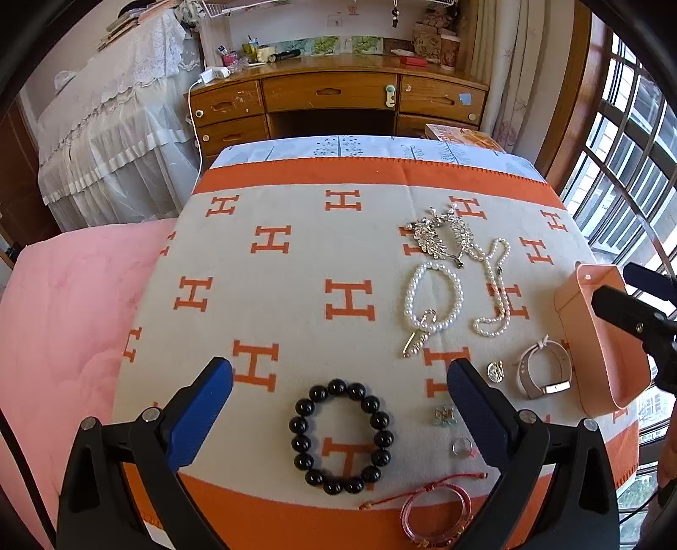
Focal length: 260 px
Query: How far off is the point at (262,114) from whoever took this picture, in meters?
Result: About 0.821 m.
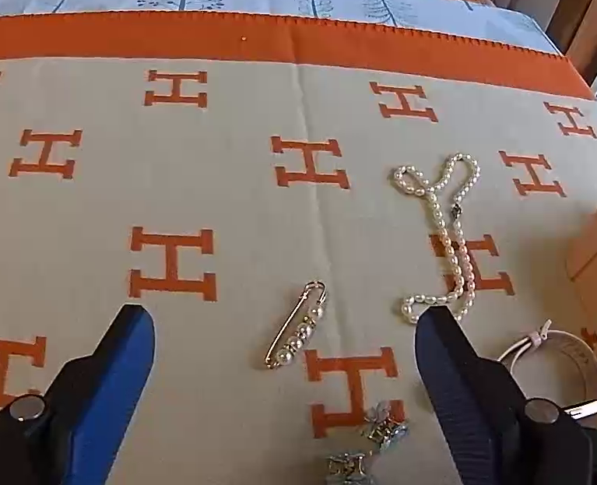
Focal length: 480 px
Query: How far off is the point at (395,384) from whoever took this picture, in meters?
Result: About 0.229 m.
